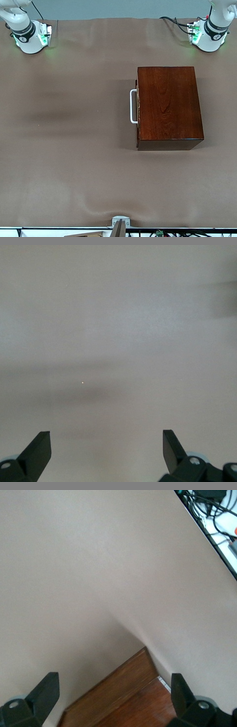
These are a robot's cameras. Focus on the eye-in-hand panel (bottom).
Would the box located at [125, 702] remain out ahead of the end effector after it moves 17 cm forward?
Yes.
